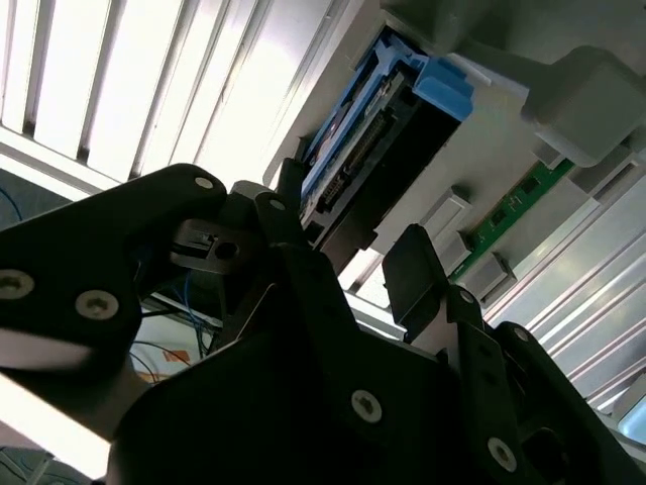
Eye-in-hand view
* **distance between the disk at (379, 141) and the point at (639, 297):** 34 centimeters.
* **depth at the disk at (379, 141):** 12 centimeters.
* **the point at (557, 202) camera depth:** 29 centimeters.
* **depth of the point at (370, 143):** 12 centimeters.
* **sensor-to-point at (135, 156) distance:** 30 centimeters.
* **nearest pick (the point at (505, 54), the point at (639, 297)):** The point at (505, 54).
